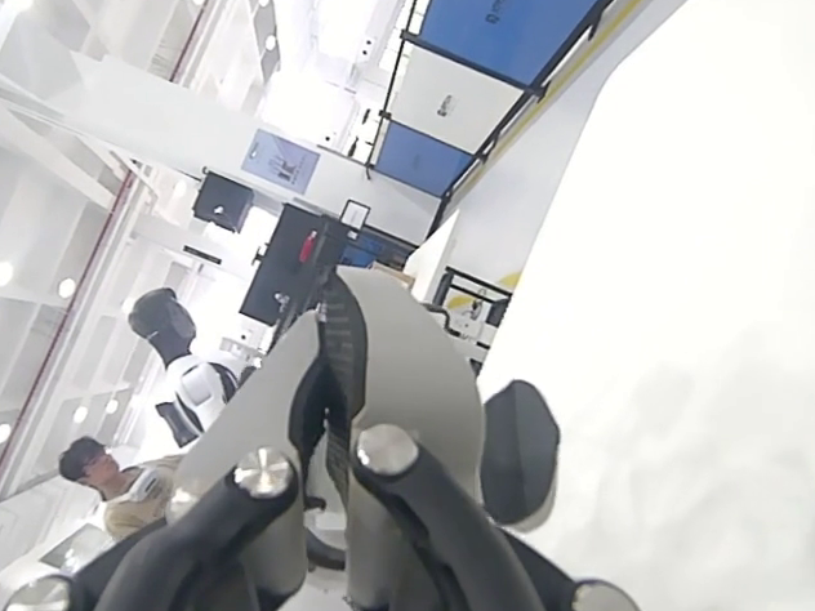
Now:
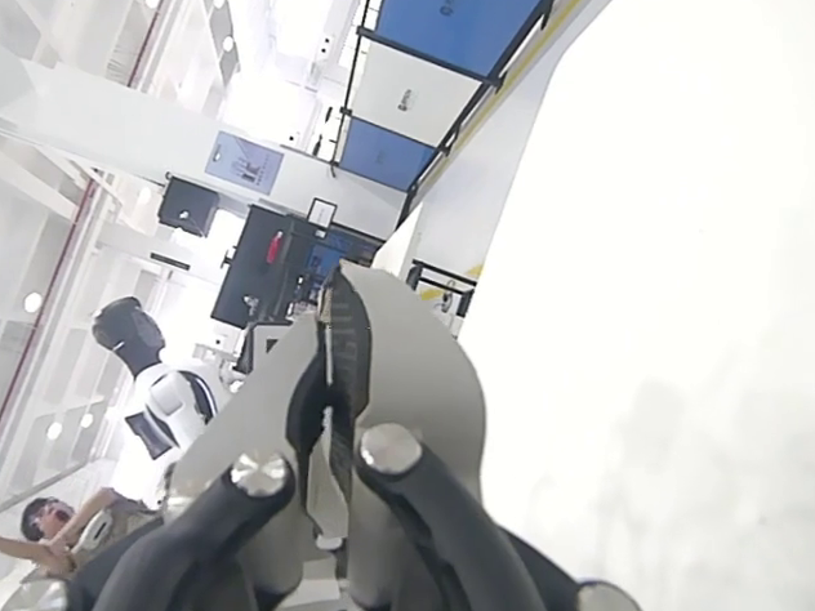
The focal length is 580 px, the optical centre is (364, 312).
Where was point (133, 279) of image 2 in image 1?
[164, 270]
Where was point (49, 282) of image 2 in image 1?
[83, 269]
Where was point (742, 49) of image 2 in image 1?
[790, 72]
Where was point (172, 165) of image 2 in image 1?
[209, 160]
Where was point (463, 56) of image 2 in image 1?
[506, 63]
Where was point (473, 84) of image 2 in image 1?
[515, 92]
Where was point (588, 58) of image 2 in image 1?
[634, 73]
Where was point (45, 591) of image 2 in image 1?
on the gripper
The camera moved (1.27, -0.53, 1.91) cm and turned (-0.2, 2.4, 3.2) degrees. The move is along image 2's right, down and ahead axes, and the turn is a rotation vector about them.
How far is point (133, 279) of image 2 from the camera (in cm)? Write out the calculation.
Match in image 1: (164, 270)
Lens distortion: small
Corrected for the turn = (164, 270) rotated by (0.2, -2.4, -3.2) degrees = (134, 279)
Parallax in x = 134 − 133 = 1 px, too small to triangulate
Depth ≈ 540.6 cm
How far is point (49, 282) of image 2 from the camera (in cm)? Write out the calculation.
Match in image 1: (83, 269)
Lens distortion: small
Corrected for the turn = (83, 269) rotated by (0.2, -2.4, -3.2) degrees = (50, 283)
Parallax in x = 50 − 49 = 1 px, too small to triangulate
Depth ≈ 533.4 cm
